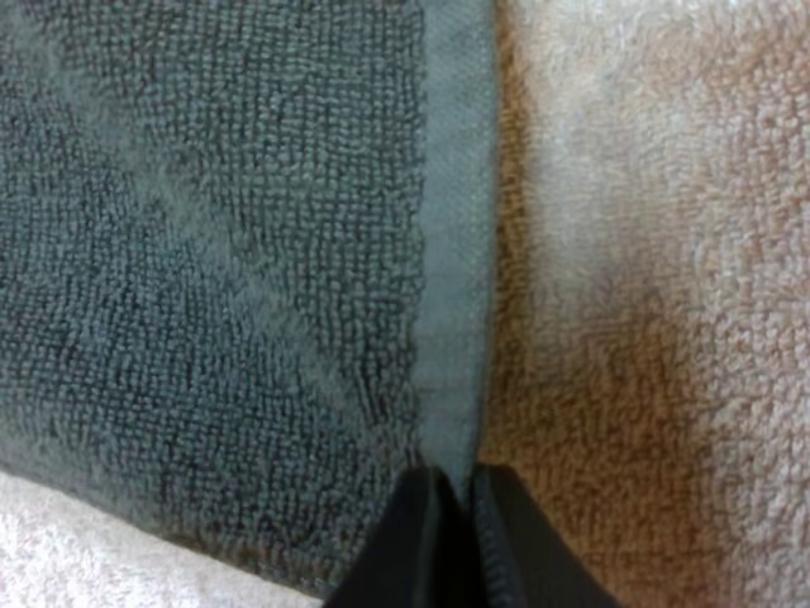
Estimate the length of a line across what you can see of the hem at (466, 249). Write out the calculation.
Real size ≈ 1.2 cm
Edge pixels: (424, 248), (492, 250)
Size in the image = sqrt((492 - 424)^2 + (250 - 248)^2) = 68 px
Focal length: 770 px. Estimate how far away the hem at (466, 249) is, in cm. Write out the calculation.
Depth = focal length * real size / size in the image = 770 * 1.2 / 68 = 13.6 cm
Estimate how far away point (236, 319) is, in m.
0.146
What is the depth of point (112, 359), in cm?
15.2
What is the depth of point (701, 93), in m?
0.140
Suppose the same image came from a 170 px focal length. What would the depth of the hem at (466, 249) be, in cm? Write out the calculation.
Depth = focal length * real size / size in the image = 170 * 1.2 / 68 = 3.0 cm
